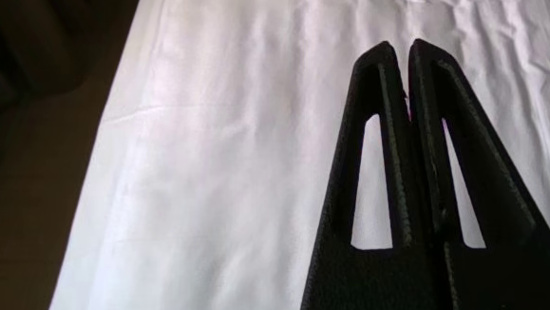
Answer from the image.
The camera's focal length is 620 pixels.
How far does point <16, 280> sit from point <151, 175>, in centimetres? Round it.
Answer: It's about 77 cm.
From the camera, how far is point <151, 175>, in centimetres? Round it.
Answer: It's roughly 63 cm from the lens.
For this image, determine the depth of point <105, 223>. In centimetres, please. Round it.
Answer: I'd estimate 60 cm.
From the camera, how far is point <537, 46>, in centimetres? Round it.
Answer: About 67 cm.
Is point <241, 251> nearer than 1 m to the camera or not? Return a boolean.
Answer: true
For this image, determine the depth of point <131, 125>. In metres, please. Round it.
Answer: Somewhere near 0.67 m.
